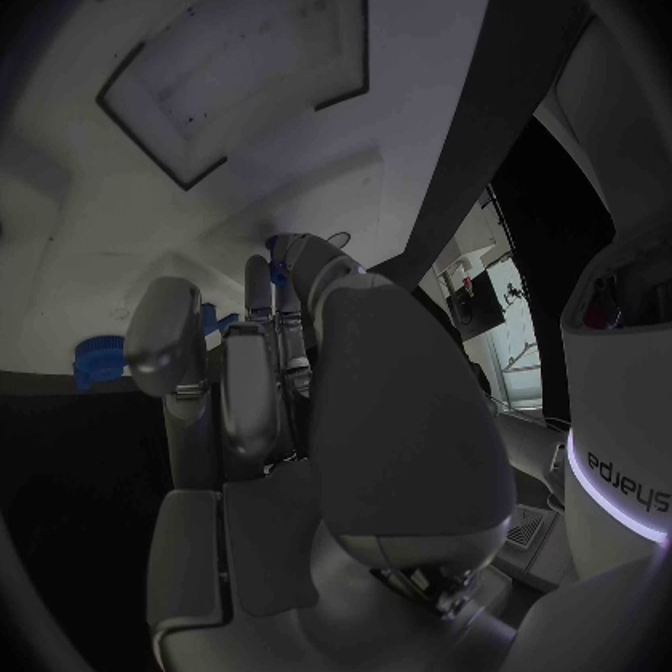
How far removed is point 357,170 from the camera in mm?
102

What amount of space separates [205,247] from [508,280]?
3853mm

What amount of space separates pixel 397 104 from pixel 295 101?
0.186ft

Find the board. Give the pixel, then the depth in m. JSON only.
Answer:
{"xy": [162, 154], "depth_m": 0.040}

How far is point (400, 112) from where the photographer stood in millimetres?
80

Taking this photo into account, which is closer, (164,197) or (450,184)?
(164,197)

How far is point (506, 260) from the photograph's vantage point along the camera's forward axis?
2523 mm

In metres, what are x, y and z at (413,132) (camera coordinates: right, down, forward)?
(0.043, -0.089, 0.093)

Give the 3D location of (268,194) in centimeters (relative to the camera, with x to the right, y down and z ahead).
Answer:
(-3.4, -5.7, 9.5)

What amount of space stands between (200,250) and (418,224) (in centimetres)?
19.9

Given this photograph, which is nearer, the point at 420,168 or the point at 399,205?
the point at 420,168

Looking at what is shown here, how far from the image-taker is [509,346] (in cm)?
301.5

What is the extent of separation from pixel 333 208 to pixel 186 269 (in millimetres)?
98

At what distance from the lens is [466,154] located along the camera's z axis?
0.123 metres

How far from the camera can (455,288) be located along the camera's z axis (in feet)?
5.548

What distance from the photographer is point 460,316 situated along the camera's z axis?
5.462 feet

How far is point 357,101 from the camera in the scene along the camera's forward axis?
69 mm

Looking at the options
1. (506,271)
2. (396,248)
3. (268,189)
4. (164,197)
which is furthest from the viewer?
(506,271)
